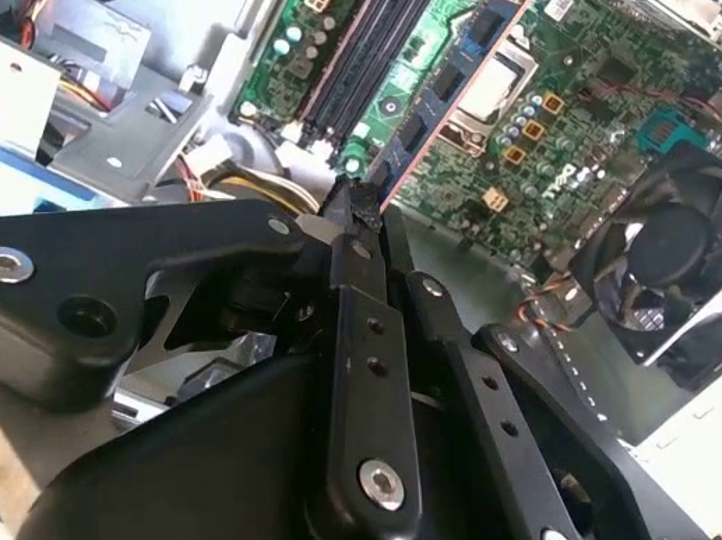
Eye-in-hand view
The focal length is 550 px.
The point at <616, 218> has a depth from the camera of 0.317 metres.
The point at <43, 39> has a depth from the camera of 0.260 metres.
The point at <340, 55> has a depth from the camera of 0.292 metres.
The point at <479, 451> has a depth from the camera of 0.078 metres.
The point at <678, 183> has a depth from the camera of 0.287 metres.
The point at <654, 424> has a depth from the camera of 0.260 metres.
